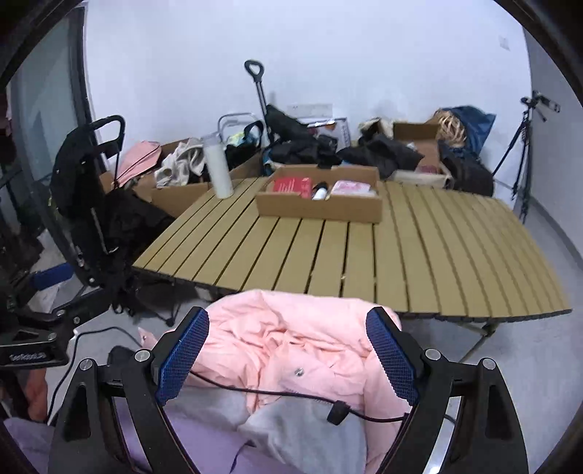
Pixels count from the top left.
The straight-line distance between the pink padded jacket at (292, 346) and the pink packet at (352, 188) is 51.0 cm.
distance from the tall white flask at (218, 167) to the slatted wooden table at (401, 255) is roughly 57.6 cm
From the viewpoint of this photo, the slatted wooden table at (401, 255) is 41.7 cm away.
In this image, the depth of the tall white flask at (218, 167) is roughly 65.3 cm.
Between the pink padded jacket at (292, 346) and the red booklet at (292, 185), the one closer to the camera is the pink padded jacket.
In terms of distance to the camera, between the spot at (438, 364) and the pink packet at (352, 188) the larger belongs to the pink packet at (352, 188).
Seen from the camera, the shallow cardboard box at (317, 208) lies at a depth of 52.5 cm.
Looking through the camera, the spot at (376, 102) is about 94.0 cm away.
